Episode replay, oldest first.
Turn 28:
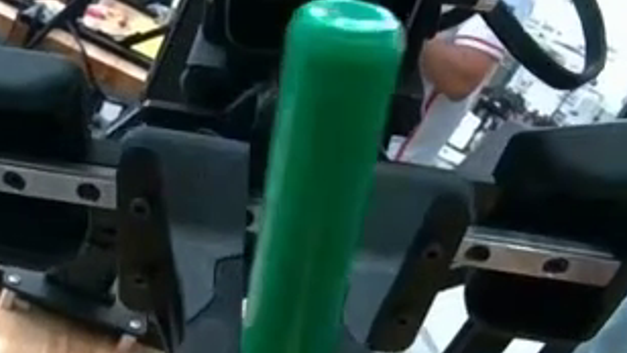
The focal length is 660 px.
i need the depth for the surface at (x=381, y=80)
2.7 inches.
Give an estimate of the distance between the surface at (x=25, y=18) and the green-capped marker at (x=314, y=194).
61.2 inches.
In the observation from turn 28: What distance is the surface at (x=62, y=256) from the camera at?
7.1 inches.
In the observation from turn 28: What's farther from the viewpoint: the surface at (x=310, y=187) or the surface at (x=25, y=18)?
The surface at (x=25, y=18).
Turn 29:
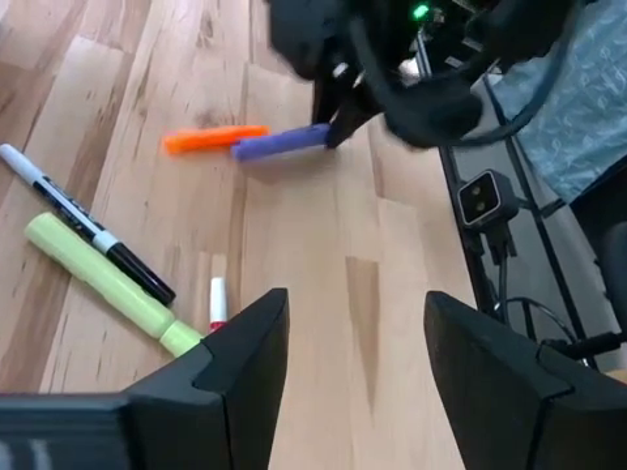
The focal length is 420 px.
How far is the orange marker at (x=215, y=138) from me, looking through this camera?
13.0 inches.
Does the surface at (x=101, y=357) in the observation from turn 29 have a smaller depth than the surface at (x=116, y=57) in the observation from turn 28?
Yes.
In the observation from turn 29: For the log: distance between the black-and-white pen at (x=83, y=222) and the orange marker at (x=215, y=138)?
4.7 inches.
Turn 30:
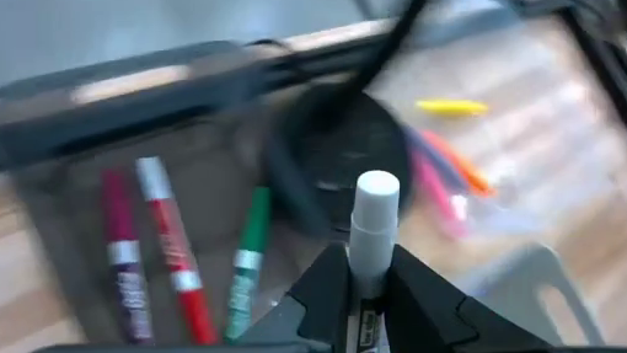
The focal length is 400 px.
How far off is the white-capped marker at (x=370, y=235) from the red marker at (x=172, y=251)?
7.8 inches.
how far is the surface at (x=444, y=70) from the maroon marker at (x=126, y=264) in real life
13.5 inches.
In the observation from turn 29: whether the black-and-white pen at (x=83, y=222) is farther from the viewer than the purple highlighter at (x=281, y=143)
No.
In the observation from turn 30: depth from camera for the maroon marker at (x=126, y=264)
9.3 inches.
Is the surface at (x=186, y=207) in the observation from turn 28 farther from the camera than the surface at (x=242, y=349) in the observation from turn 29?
Yes.
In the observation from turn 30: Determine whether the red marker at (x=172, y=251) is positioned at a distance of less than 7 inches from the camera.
No.
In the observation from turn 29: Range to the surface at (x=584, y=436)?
2.0 inches.
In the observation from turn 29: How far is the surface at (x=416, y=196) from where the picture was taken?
16.3 inches.
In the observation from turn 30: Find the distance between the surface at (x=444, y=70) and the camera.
16.3 inches.
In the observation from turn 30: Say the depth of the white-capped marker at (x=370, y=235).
3.3 inches.
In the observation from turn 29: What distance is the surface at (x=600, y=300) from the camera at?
76.2 inches.
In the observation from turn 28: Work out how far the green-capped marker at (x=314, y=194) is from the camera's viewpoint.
2.9 inches.
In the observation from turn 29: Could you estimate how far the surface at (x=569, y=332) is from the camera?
67.5 inches.
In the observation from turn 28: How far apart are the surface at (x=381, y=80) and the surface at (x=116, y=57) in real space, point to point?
62.9 inches.
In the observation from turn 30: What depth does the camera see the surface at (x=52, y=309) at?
8.9 inches.
